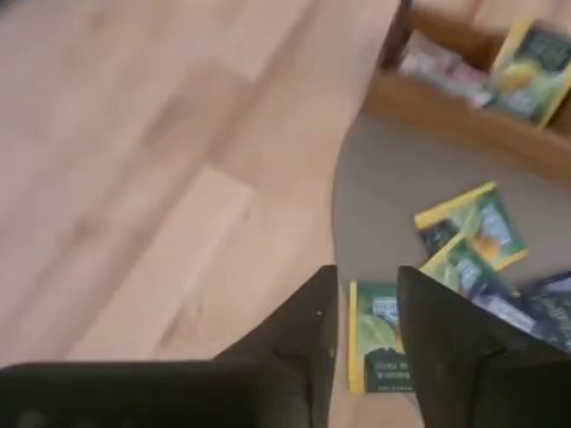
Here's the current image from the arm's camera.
- TCP approach distance the yellow-green sachet @ (374, 339): 12.9 cm
- lateral and vertical TCP move to the yellow-green sachet @ (374, 339): 1.6 cm to the right and 12.2 cm down
